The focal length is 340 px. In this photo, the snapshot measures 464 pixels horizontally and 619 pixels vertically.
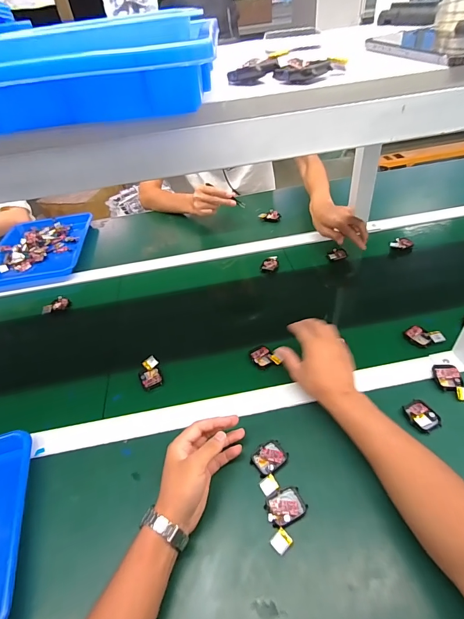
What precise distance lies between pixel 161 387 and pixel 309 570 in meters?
0.327

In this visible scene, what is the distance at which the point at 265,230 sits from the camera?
0.997 meters

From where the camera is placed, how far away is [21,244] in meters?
0.909

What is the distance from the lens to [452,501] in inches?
13.53

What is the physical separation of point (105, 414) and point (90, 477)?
10.8 cm

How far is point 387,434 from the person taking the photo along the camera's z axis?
16.18 inches

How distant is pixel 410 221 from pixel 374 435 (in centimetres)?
59.1

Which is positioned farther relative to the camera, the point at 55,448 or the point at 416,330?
the point at 416,330

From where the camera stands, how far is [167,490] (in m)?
0.398

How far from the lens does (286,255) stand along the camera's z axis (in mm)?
828

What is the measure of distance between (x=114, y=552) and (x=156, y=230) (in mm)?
756

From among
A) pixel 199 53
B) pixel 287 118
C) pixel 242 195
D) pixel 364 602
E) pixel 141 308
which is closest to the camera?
pixel 199 53

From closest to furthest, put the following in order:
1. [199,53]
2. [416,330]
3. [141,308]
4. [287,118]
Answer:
[199,53]
[287,118]
[416,330]
[141,308]

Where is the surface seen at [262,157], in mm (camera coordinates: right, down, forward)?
(28, -141, 320)

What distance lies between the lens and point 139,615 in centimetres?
33.1

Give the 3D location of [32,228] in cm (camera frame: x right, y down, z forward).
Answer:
(-57.6, -23.4, 99.3)

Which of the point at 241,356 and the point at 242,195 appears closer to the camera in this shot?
the point at 241,356

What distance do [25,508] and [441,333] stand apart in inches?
26.28

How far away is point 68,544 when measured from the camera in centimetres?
42.2

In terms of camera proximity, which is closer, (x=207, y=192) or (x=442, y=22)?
(x=442, y=22)

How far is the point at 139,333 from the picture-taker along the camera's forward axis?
776 millimetres

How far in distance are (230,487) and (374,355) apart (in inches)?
13.49

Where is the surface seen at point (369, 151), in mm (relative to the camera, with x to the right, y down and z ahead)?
(291, -334, 727)
